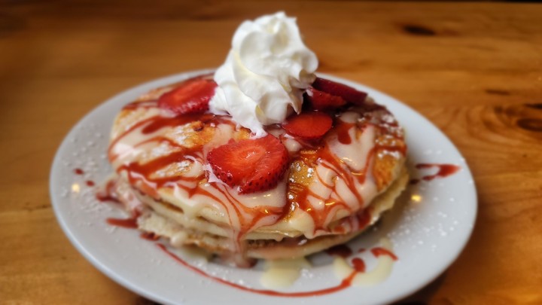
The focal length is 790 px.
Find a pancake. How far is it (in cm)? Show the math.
Position in the image: (262, 218)
Opposite edges: (117, 175), (404, 186)
Size in pixels = sqrt((404 - 117)^2 + (186 - 175)^2) = 287 px
Real size ≈ 17.0 cm
Distance from the camera = focal length * real size / size in pixels = 790 * 17.0 / 287 = 46.8 cm
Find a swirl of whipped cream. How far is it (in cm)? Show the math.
Position in the image: (263, 72)
Opposite edges: (239, 123), (290, 18)
Size in pixels = sqrt((290 - 239)^2 + (123 - 18)^2) = 117 px
Real size ≈ 7.2 cm
Distance from the camera = focal length * real size / size in pixels = 790 * 7.2 / 117 = 48.6 cm
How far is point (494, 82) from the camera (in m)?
0.711
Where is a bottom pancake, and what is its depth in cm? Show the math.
Position in the image: (251, 242)
Opposite edges: (138, 227), (389, 208)
Size in pixels = sqrt((389 - 138)^2 + (227 - 208)^2) = 252 px
Real size ≈ 14.8 cm
Distance from the camera = focal length * real size / size in pixels = 790 * 14.8 / 252 = 46.4 cm
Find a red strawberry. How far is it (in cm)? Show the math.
Position in the image: (250, 163)
Opposite edges: (211, 166), (287, 161)
Size in pixels = sqrt((287 - 211)^2 + (166 - 161)^2) = 76 px
Real size ≈ 4.4 cm
Distance from the camera = focal length * real size / size in pixels = 790 * 4.4 / 76 = 45.7 cm
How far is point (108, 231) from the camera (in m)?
0.466
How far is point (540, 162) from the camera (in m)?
0.583
